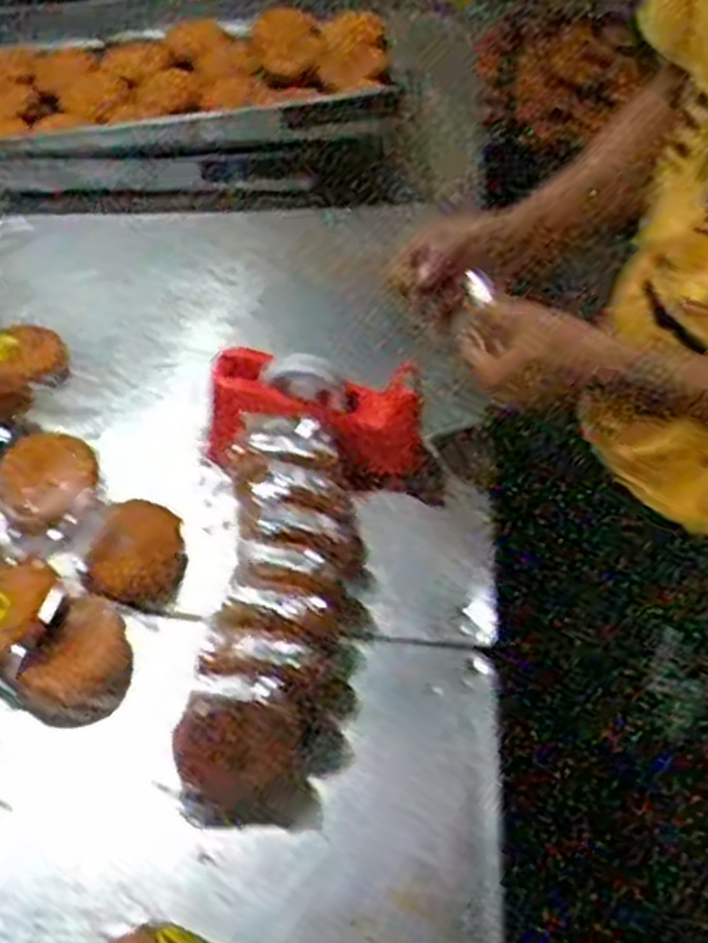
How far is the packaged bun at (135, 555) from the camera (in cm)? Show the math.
Edges: (136, 499), (136, 609)
Actual size: about 10.0 cm
Apparent size = 609 - 499 = 110 px
Focal length: about 980 px
Depth = focal length * actual size / apparent size = 980 * 10.0 / 110 = 89.1 cm
